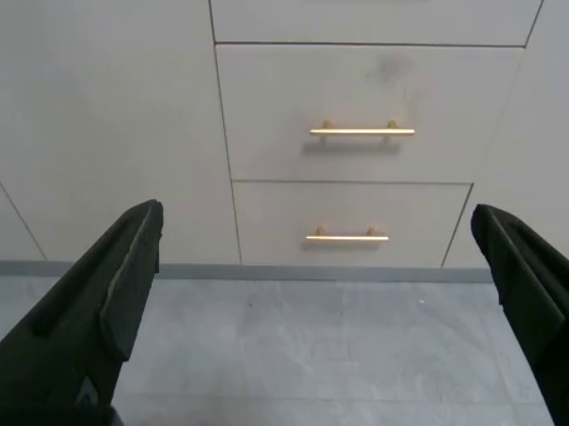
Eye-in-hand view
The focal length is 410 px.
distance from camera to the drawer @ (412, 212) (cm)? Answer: 79.7
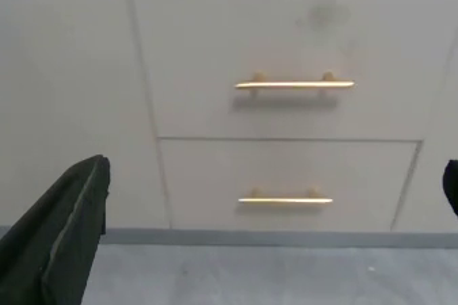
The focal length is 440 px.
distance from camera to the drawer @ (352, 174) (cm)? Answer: 79.7
